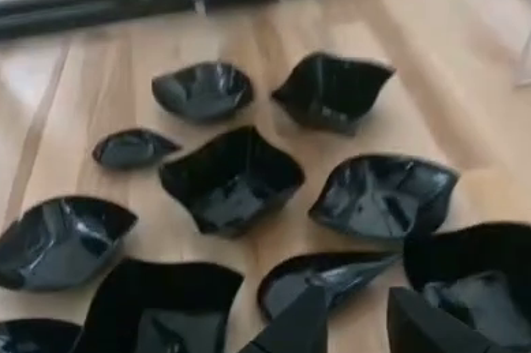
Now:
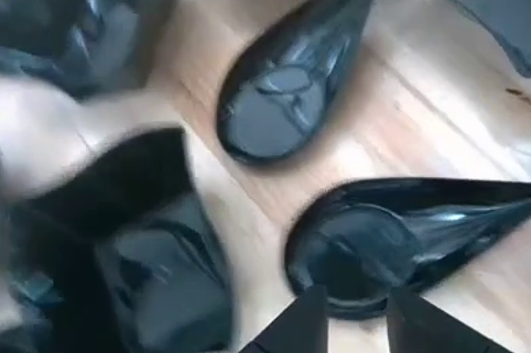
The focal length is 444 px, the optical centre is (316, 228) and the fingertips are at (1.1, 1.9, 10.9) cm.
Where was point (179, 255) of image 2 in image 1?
[194, 341]
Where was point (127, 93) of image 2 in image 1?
[224, 237]
